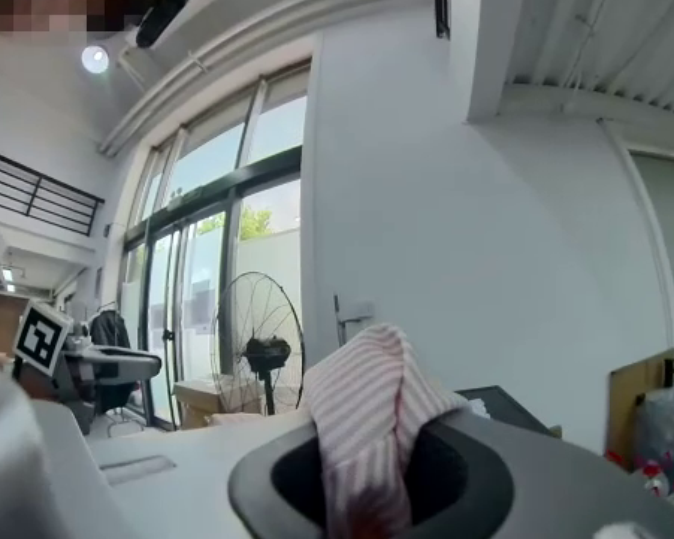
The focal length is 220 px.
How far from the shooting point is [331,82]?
1731 millimetres

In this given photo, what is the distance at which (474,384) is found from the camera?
917 millimetres

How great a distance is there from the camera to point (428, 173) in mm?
1237

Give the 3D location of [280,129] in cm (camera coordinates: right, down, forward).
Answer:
(-65.5, -152.9, 229.1)

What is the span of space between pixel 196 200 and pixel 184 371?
186.2cm

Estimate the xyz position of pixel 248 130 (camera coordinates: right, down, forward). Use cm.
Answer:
(-106.9, -162.0, 242.5)

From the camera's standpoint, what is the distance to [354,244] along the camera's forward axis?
1.310 metres

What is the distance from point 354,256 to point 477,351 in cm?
84.8

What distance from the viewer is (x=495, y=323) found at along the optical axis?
0.944m

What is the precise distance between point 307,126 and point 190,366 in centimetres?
253.5

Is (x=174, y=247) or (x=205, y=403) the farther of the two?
(x=174, y=247)

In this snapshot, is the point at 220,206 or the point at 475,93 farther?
the point at 220,206

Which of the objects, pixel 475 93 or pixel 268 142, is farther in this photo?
pixel 268 142

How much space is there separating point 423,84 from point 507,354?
195.7cm

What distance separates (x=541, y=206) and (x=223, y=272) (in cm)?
251.6

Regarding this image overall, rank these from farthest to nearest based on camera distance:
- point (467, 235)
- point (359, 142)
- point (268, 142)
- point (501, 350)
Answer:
1. point (268, 142)
2. point (359, 142)
3. point (467, 235)
4. point (501, 350)

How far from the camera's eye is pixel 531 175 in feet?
3.301

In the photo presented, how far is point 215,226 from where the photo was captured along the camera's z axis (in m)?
2.324

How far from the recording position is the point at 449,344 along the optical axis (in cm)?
101.1

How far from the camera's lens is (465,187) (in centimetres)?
114.1

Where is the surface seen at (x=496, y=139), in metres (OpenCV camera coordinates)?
(0.986, -0.866, 1.122)

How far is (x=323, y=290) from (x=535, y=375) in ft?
4.148

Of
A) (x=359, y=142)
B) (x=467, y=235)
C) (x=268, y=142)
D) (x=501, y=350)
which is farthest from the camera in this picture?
(x=268, y=142)
